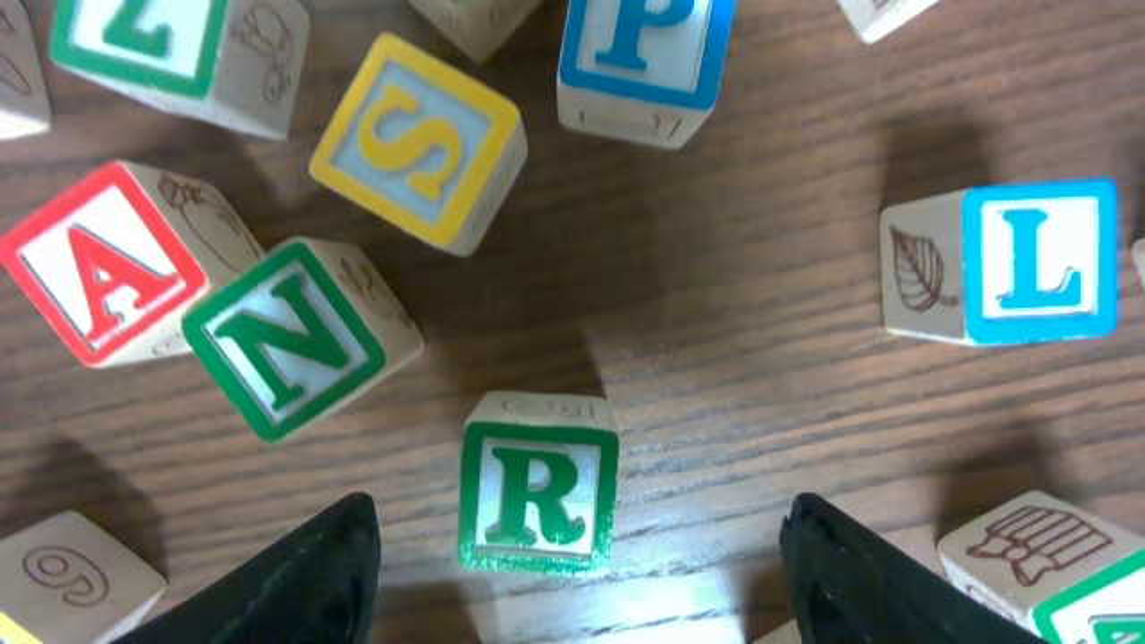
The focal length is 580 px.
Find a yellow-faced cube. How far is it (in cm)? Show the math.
Location: (423, 149)
Opposite edges: (384, 219), (464, 75)
Span in the image = √((464 − 384)² + (219 − 75)²) = 165 px
Actual span ≈ 3.0 cm
Depth = focal length × actual span / span in the image = 580 × 3.0 / 165 = 10.5 cm
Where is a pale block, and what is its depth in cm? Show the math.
Location: (641, 54)
Opposite edges: (563, 50), (721, 78)
Span in the image = √((721 − 563)² + (78 − 50)²) = 160 px
Actual span ≈ 2.9 cm
Depth = focal length × actual span / span in the image = 580 × 2.9 / 160 = 10.5 cm
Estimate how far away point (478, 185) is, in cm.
10.7
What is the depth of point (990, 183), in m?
0.139
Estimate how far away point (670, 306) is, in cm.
13.9
